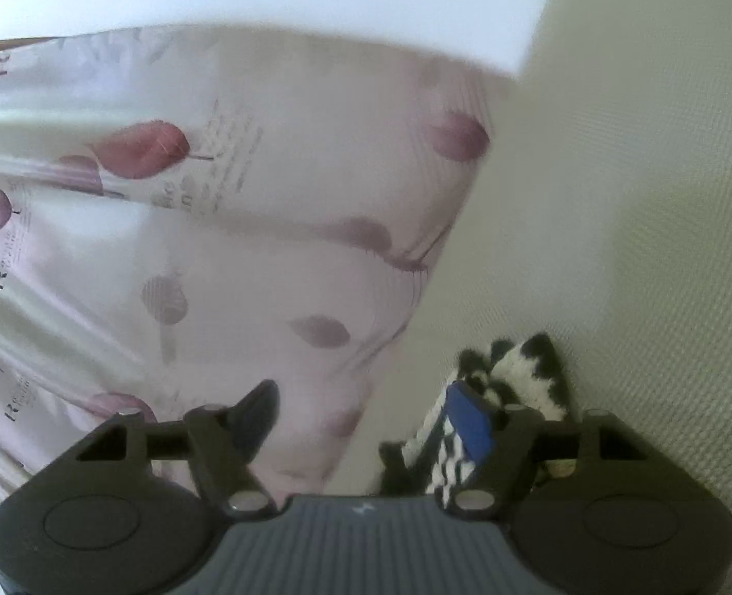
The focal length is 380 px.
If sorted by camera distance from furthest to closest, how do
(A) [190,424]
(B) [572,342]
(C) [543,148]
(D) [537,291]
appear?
(C) [543,148] > (D) [537,291] > (B) [572,342] > (A) [190,424]

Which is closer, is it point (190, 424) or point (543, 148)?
point (190, 424)

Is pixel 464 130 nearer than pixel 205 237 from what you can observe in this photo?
Yes

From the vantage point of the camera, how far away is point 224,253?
459 millimetres

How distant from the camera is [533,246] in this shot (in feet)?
0.748

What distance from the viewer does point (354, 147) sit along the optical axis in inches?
14.83

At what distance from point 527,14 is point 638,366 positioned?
0.400 m

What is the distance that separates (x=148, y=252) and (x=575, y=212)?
495 millimetres

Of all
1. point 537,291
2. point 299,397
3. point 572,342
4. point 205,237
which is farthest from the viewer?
point 299,397

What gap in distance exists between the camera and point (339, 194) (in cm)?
39.2

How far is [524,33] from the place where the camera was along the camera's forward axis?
322 millimetres

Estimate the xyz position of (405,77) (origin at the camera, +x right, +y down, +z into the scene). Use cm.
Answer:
(4.2, -22.7, 35.1)

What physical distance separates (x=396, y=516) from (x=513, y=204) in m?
0.273

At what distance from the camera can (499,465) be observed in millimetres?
67

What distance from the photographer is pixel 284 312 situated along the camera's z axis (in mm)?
492

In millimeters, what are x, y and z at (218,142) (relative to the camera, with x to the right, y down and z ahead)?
(-158, -166, 368)

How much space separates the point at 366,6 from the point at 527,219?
29.0 cm

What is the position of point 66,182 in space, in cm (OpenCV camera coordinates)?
(-37.0, -14.1, 35.1)

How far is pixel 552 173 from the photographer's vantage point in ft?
0.738

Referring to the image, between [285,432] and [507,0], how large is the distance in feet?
2.142

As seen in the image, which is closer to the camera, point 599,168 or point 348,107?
point 599,168

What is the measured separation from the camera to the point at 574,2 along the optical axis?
224 millimetres

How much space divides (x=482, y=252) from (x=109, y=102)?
18.32 inches
